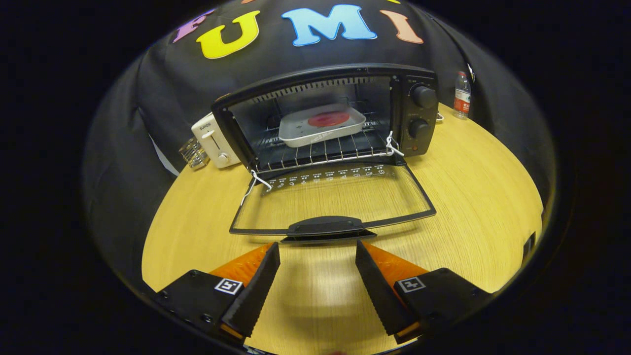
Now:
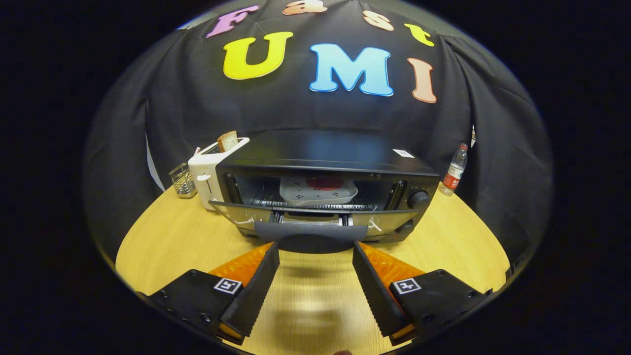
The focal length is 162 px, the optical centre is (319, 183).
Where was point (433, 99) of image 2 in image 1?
[419, 41]
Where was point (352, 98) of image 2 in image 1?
[338, 45]
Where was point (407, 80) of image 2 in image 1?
[387, 26]
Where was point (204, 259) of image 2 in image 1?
[218, 217]
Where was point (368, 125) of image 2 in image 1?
hidden
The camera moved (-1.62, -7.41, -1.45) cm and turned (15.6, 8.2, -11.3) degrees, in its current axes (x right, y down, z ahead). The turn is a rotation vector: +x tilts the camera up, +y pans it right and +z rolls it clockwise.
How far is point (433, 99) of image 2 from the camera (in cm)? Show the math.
Same point in image 1: (419, 41)
Lens distortion: too large to triangulate
Depth by eye ≈ 57.3 cm
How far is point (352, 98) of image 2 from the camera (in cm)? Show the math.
Same point in image 1: (338, 45)
Lens distortion: too large to triangulate
Depth by eye ≈ 57.8 cm
